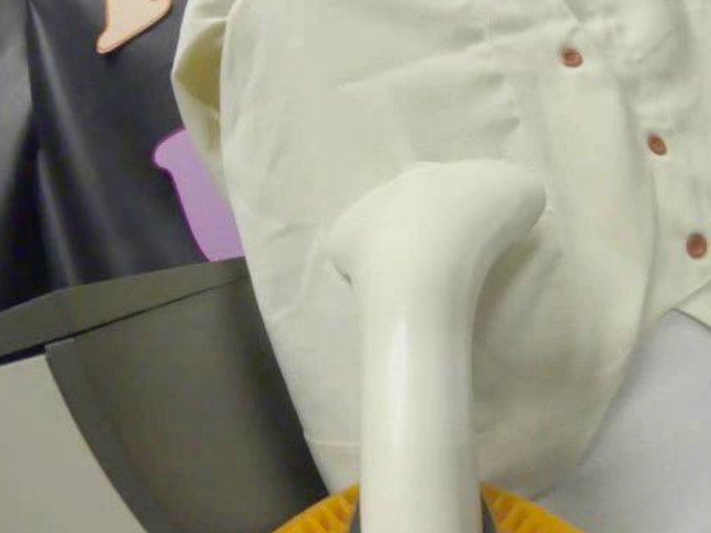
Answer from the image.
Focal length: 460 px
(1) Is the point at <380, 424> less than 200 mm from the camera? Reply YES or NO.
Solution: YES
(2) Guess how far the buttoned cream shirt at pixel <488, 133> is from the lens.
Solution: 256 mm
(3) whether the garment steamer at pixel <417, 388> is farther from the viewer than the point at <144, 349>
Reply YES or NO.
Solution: NO
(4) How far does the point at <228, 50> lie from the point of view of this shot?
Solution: 280 mm
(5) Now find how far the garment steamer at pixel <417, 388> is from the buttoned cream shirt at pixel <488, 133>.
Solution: 195 mm
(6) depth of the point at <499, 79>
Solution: 257 mm
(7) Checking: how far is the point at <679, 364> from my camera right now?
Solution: 227 mm
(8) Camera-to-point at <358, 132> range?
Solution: 264 mm
